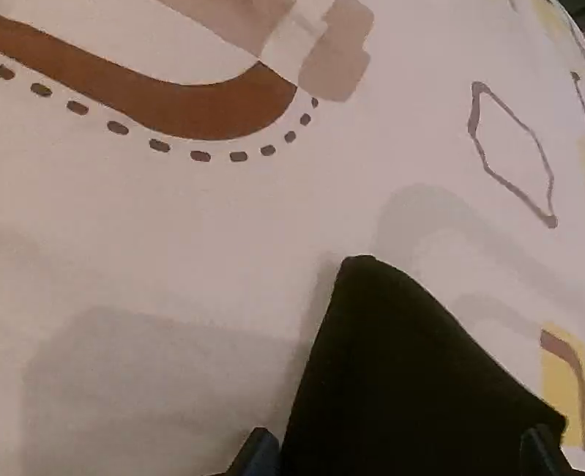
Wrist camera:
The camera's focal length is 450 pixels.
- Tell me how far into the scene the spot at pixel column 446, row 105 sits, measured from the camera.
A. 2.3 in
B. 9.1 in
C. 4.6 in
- B.
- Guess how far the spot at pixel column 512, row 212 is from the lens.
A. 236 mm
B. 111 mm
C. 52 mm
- A.
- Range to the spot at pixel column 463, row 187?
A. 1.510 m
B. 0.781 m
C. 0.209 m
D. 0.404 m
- C.
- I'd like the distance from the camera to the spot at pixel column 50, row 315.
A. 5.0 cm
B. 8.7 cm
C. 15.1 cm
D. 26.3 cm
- B.
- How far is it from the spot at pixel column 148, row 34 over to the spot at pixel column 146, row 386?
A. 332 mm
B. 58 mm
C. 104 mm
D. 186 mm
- C.
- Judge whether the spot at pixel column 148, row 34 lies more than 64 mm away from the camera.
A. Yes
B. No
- A.
